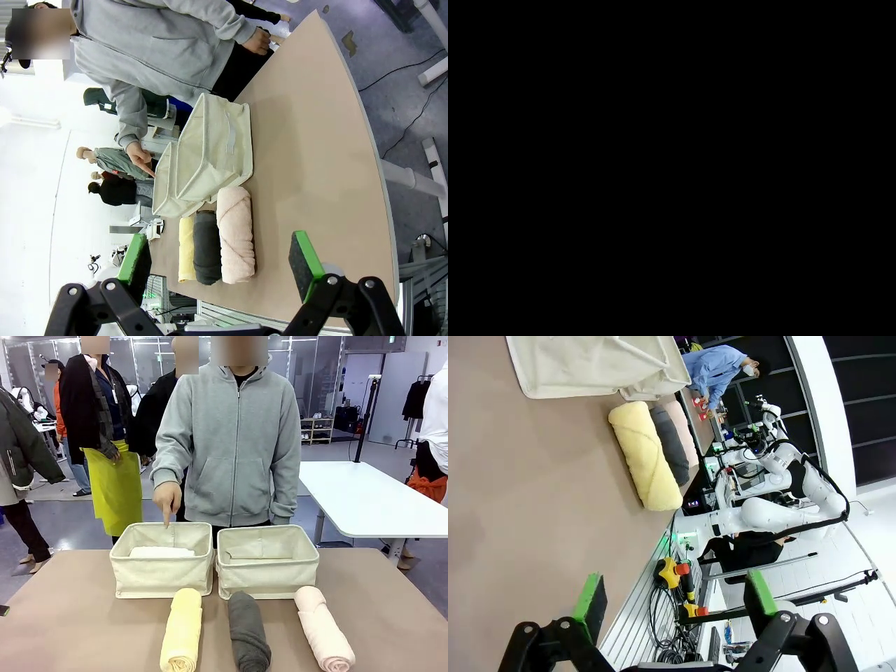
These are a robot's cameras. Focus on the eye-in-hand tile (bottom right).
How wide should I open the fingers to get around the yellow towel near 645,454? Tell me briefly. I'd say 74 mm.
how long is the yellow towel near 645,454
Tell me briefly. Best guess, 215 mm.
Quick one: depth of the yellow towel near 645,454? Tell me briefly. It's 457 mm away.
